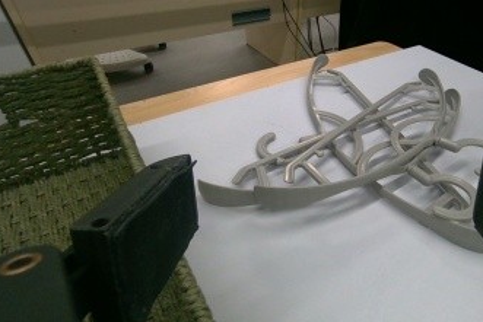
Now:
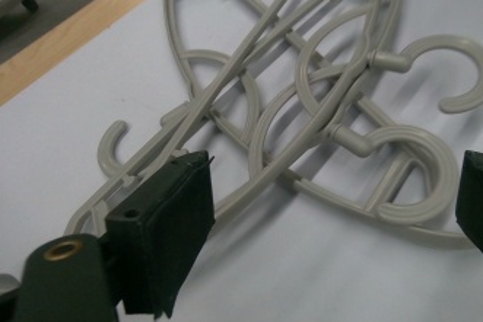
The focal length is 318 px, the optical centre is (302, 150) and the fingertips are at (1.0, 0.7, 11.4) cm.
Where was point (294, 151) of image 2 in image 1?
[386, 170]
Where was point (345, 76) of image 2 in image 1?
[420, 144]
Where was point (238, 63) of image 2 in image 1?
[352, 124]
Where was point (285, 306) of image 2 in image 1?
[364, 251]
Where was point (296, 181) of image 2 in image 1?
[383, 188]
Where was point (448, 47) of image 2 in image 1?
out of view
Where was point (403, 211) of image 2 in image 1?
[449, 212]
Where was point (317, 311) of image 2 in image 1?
[384, 258]
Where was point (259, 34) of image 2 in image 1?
[366, 114]
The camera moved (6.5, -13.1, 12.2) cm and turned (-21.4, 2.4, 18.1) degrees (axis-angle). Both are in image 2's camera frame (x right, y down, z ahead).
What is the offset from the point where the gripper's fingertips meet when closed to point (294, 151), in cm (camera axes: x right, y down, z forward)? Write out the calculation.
Same point in image 1: (386, 170)
Lens distortion: small
With the camera's turn undone = (386, 170) rotated by (21.4, -2.4, -18.1) degrees = (359, 23)
Disparity in y = 23 - 151 = -128 px
Pixels from centre = 23 - 150 = -127 px
Depth = (focal length × move down - pixels from centre × move ahead) / disparity = (318 × (-13.1) - (-127) × 12.2) / (-128) = (-4165.8 - (-1549.4)) / (-128) = -2616.4 / (-128) = 20.4 cm
Right of the camera = (x - centre x) × depth / focal length = (294 - 302) × 20.4 / 318 = -0.5 cm
Down from the camera = (y - centre y) × depth / focal length = (151 - 150) × 20.4 / 318 = 0.1 cm
From the fingertips = (right, down, depth) - fingertips = (-0.5, 0.1, 20.4) - (1.0, 0.7, 11.4) = (-1.5, -0.6, 9.0) cm
Would closing now pinch that exact spot? no
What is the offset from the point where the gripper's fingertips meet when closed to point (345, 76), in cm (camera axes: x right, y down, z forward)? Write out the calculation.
Same point in image 1: (420, 144)
Lens distortion: small
With the camera's turn undone = (420, 144) rotated by (21.4, -2.4, -18.1) degrees = (388, -18)
Disparity in y = -18 - 76 = -94 px
Pixels from centre = -18 - 150 = -168 px
Depth = (focal length × move down - pixels from centre × move ahead) / disparity = (318 × (-13.1) - (-168) × 12.2) / (-94) = (-4165.8 - (-2049.6)) / (-94) = -2116.2 / (-94) = 22.5 cm
Right of the camera = (x - centre x) × depth / focal length = (345 - 302) × 22.5 / 318 = 3.0 cm
Down from the camera = (y - centre y) × depth / focal length = (76 - 150) × 22.5 / 318 = -5.2 cm
From the fingertips = (right, down, depth) - fingertips = (3.0, -5.2, 22.5) - (1.0, 0.7, 11.4) = (2.0, -5.9, 11.1) cm
Would closing now pinch that exact spot? no
